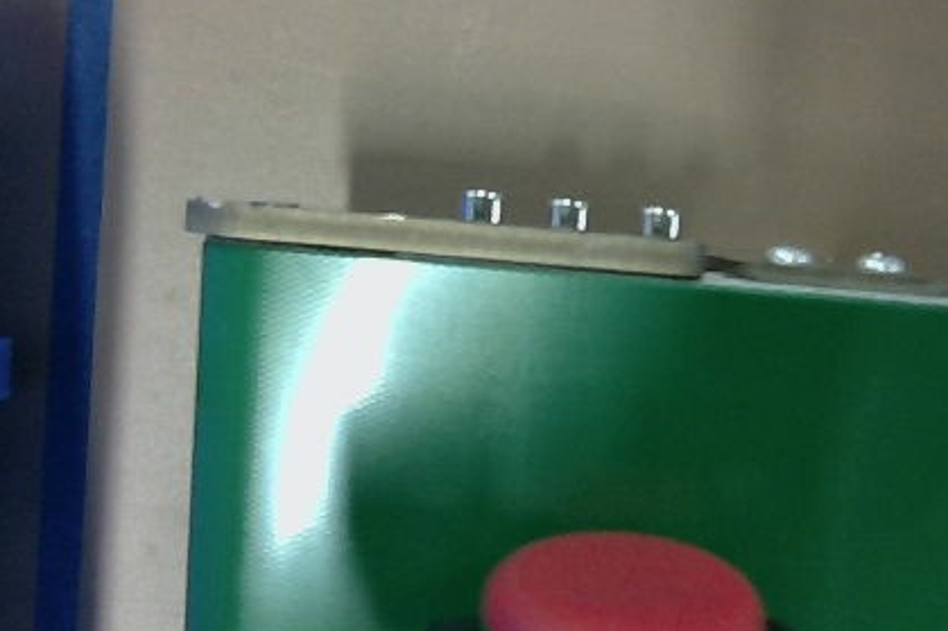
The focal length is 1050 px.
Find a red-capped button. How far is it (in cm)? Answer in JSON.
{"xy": [616, 614], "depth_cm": 13.8}
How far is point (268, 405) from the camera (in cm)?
16.5
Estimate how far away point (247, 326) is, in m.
0.163
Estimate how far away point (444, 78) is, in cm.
22.7
